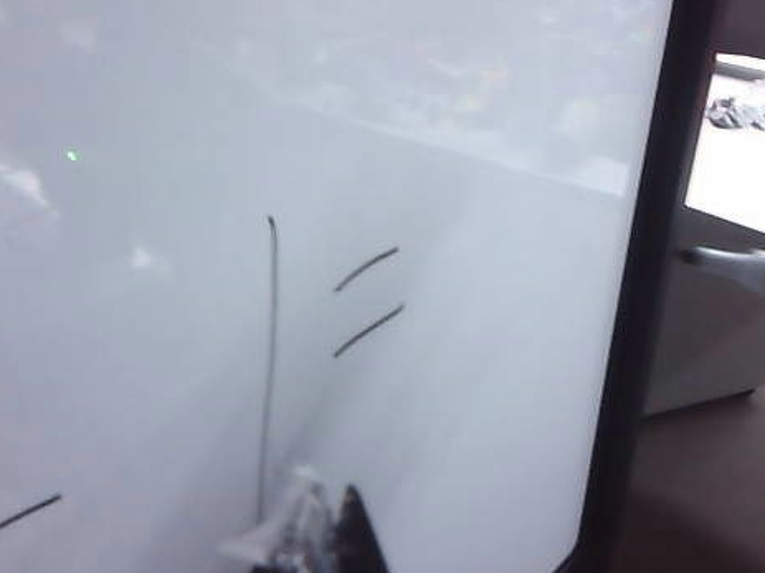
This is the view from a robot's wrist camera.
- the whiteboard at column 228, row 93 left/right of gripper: left
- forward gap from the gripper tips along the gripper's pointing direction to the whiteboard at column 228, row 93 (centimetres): 13
